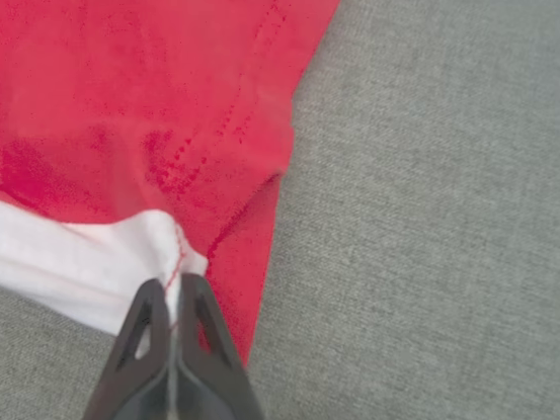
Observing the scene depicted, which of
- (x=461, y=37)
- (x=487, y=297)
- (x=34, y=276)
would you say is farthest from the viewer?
(x=461, y=37)

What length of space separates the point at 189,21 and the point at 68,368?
111 mm

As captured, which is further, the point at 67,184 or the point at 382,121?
the point at 382,121

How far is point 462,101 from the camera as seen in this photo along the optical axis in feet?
0.526

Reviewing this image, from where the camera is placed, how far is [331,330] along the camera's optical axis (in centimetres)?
14.0

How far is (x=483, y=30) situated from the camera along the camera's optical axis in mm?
168

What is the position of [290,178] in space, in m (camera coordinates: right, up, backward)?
(0.002, 0.009, -0.151)

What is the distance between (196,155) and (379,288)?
0.202 feet

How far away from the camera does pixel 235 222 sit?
14.0cm

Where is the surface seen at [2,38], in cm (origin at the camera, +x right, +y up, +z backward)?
(-9.1, 5.8, -15.4)

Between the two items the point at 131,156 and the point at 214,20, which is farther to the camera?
the point at 214,20

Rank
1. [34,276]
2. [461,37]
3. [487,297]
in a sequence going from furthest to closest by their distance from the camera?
1. [461,37]
2. [487,297]
3. [34,276]

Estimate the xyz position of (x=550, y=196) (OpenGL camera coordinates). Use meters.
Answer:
(0.071, 0.003, -0.154)

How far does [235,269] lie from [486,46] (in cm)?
10.0

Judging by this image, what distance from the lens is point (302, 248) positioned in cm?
14.6

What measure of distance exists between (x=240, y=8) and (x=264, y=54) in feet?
0.055

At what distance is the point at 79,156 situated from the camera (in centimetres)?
13.6

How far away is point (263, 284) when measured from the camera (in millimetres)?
142

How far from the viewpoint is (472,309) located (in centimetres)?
14.4

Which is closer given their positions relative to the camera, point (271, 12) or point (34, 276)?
point (34, 276)

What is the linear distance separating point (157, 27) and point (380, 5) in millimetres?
69

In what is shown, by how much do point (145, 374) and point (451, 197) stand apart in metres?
0.107

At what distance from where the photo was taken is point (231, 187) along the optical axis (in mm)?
138
